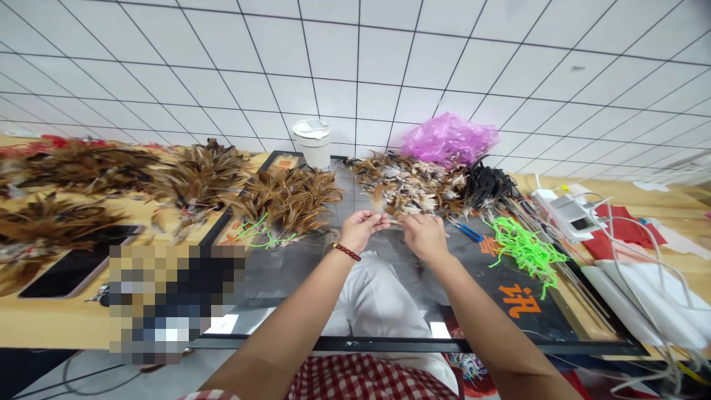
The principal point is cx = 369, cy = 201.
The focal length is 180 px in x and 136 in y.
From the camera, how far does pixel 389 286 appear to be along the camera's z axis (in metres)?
0.422

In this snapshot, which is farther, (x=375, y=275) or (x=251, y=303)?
(x=375, y=275)

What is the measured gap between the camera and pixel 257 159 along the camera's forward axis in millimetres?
556

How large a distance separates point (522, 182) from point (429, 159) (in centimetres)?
42.3

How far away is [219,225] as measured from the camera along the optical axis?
38.3cm

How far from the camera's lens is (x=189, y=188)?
39.5 centimetres

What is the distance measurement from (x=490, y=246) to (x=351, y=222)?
338 mm

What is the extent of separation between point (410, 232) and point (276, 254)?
1.065 meters

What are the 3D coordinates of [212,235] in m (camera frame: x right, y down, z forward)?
(-0.332, 0.094, 0.370)

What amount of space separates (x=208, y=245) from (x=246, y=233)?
0.071 m

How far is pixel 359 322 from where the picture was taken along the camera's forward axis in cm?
40.4

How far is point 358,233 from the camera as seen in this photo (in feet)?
1.067

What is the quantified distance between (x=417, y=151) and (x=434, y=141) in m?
0.065

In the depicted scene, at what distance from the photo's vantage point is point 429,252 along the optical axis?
0.310 metres

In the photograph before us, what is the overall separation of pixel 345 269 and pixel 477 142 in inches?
21.20

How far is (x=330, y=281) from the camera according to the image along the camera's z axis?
0.288 meters

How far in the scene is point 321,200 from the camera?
1.387 feet

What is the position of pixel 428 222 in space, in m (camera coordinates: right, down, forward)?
(0.111, 0.052, 0.336)

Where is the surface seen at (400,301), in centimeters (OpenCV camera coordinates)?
(7.1, 30.8, 40.8)
